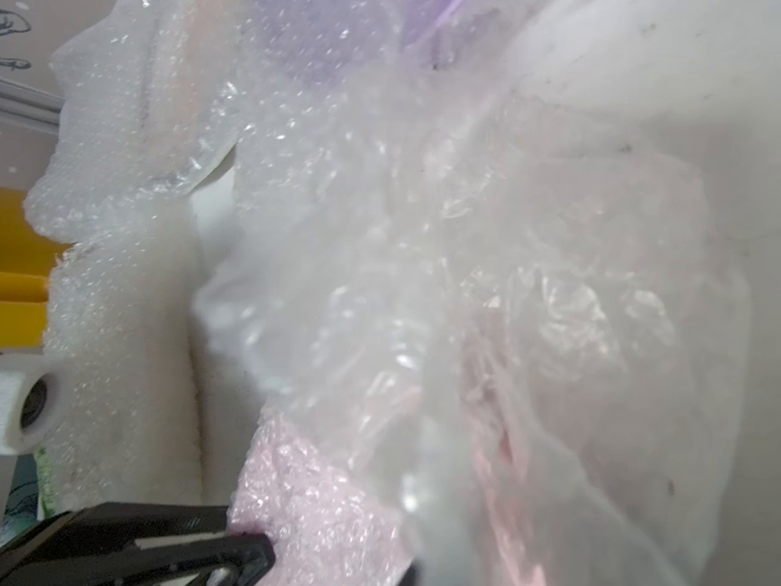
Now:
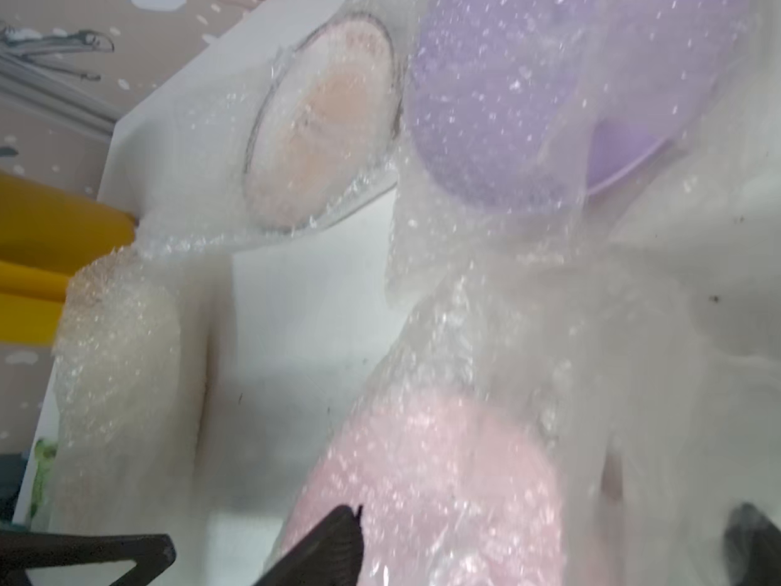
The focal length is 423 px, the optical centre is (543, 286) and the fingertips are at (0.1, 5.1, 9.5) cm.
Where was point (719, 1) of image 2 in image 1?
out of view
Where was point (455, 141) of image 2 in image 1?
[291, 10]
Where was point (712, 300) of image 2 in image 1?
[623, 151]
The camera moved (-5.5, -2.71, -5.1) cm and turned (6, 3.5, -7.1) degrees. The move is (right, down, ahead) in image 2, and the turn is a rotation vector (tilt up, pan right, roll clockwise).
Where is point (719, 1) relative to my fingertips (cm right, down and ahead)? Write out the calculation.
Same point in image 1: out of view, so can't triangulate
Estimated depth ≈ 17.8 cm
Right of the camera ≈ 7.4 cm
Down from the camera ≈ -11.2 cm
From the fingertips = (right, down, depth) - fingertips = (7.4, -11.2, 17.8) - (0.1, 5.1, 9.5) = (7.3, -16.3, 8.3) cm
Would closing now pinch that exact spot? no
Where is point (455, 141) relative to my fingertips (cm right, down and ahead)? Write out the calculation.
Same point in image 1: (291, 10)
Lens distortion: small
With the camera's turn undone = (291, 10) rotated by (-6, -3.5, 7.1) degrees = (305, 32)
Disparity in x = 305 - 455 = -150 px
Pixels from centre = 305 - 543 = -238 px
Depth = (focal length * move right - pixels from centre * move ahead) / disparity = (423 * (-5.5) - (-238) * (-5.1)) / (-150) = (-2326.5 - 1213.8) / (-150) = -3540.3 / (-150) = 23.6 cm
Right of the camera ≈ -4.9 cm
Down from the camera ≈ -7.5 cm
From the fingertips = (right, down, depth) - fingertips = (-4.9, -7.5, 23.6) - (0.1, 5.1, 9.5) = (-5.0, -12.6, 14.1) cm
Would closing now pinch that exact spot? no
